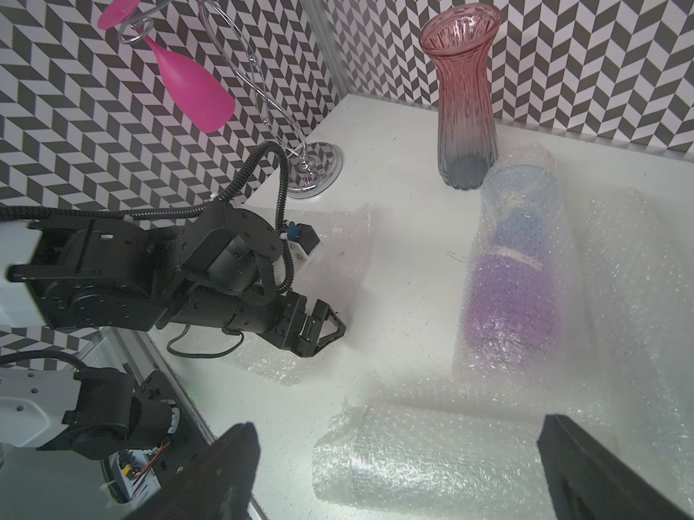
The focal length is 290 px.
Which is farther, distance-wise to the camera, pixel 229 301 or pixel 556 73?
pixel 556 73

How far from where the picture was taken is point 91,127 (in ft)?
1.728

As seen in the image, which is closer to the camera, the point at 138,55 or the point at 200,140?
the point at 138,55

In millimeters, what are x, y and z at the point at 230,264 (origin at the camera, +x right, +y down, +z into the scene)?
(-102, 4, 268)

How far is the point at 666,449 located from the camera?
218 millimetres

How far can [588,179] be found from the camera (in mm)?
426

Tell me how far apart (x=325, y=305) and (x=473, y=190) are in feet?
1.030

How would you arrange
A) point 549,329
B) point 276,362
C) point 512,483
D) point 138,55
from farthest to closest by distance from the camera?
point 138,55, point 276,362, point 549,329, point 512,483

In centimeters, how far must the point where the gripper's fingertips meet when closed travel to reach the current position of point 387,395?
29.6

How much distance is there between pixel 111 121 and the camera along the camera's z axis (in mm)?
539

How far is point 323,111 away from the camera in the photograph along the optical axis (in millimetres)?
782

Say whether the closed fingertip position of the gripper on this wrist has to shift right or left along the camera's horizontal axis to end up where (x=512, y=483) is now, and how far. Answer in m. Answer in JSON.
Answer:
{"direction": "right", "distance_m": 0.127}

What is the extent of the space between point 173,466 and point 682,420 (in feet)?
1.872

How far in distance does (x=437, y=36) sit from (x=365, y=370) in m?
0.429

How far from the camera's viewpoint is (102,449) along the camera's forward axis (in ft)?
1.242

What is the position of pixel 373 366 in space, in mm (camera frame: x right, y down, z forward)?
(38, 135, 390)

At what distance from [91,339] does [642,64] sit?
1.024 metres

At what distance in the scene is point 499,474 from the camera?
0.229 m

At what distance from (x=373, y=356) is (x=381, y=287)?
101 mm

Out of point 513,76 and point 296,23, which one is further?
point 296,23

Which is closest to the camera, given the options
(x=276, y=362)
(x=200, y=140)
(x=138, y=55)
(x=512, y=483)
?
(x=512, y=483)

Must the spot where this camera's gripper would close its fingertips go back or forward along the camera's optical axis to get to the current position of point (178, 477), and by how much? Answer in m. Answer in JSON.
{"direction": "back", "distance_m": 0.023}

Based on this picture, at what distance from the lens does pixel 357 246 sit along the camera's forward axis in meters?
0.503

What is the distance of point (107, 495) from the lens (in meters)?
0.433

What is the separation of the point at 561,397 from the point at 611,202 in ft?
0.724

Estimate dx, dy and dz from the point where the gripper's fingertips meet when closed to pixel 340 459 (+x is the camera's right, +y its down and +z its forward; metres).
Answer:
(-0.014, 0.123, 0.178)

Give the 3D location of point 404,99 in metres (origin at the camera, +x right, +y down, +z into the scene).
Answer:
(0.140, -0.353, 0.688)
